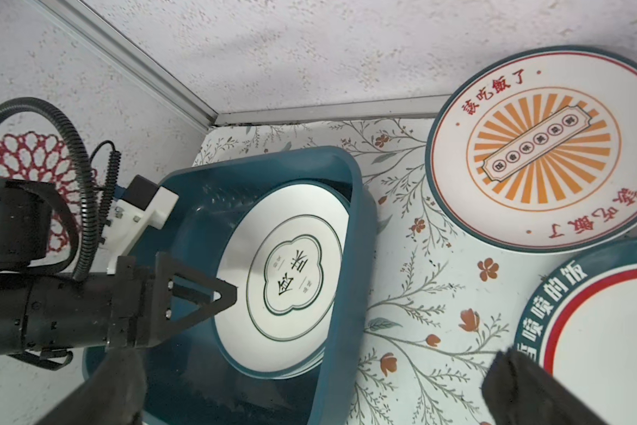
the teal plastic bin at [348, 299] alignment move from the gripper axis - 2 cm right, 12 cm down
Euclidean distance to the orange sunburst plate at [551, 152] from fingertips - 28 cm
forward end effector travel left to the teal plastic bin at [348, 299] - 14 cm
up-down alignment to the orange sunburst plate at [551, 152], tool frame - 4 cm down
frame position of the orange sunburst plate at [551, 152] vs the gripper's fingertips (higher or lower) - higher
